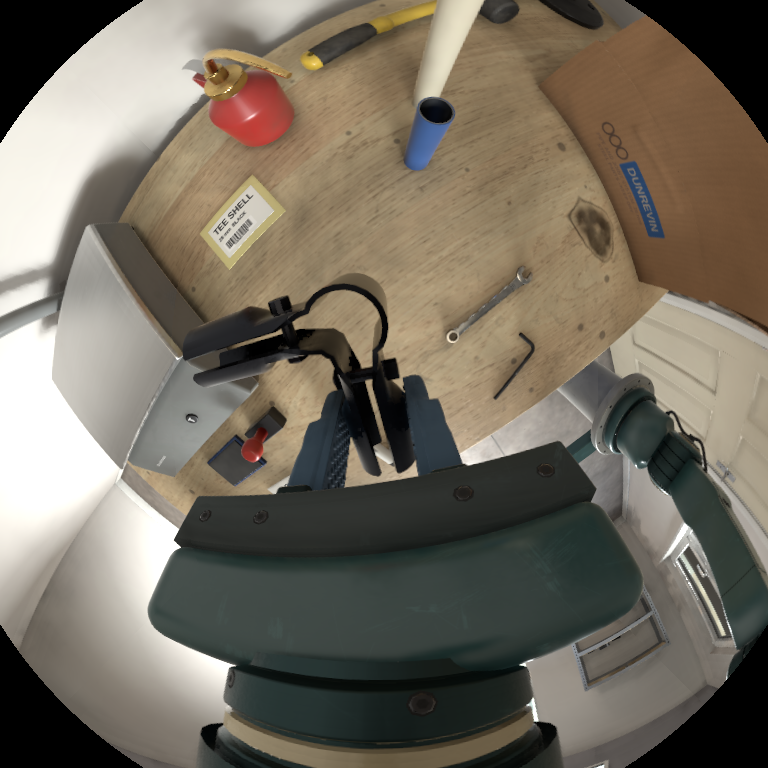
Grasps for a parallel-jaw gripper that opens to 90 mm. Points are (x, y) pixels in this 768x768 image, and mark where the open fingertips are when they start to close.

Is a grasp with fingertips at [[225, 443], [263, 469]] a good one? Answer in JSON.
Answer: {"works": false, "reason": "misses"}

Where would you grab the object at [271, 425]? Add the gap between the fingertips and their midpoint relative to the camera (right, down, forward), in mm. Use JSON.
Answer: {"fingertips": [[244, 429], [269, 452]], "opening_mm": 47, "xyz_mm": [-169, 76, 332]}

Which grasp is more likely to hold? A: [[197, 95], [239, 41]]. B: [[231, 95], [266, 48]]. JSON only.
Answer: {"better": "A", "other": "off_balance"}

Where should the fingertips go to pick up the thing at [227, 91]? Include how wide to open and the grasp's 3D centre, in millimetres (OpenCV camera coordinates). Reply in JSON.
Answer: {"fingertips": [[200, 91], [233, 44]], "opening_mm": 49, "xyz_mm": [-120, -228, 68]}

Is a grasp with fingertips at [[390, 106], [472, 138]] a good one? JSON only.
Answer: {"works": true}

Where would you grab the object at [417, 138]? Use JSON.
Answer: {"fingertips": [[400, 117], [457, 138]]}

